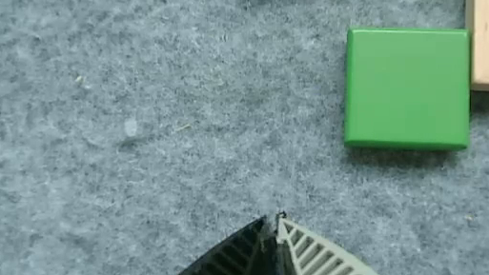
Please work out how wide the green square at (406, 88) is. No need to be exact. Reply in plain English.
I'd put it at 35 millimeters.
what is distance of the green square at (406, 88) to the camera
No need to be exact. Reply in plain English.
I'd say 124 millimeters.
